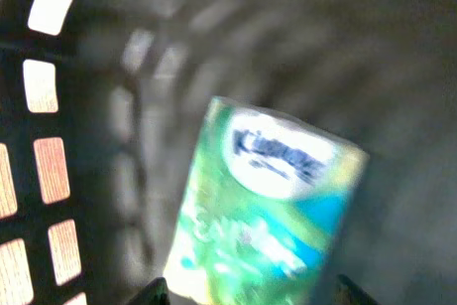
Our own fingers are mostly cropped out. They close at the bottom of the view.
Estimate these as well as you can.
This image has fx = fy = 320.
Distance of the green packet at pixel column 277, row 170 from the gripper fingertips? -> About 3.9 cm straight-line.
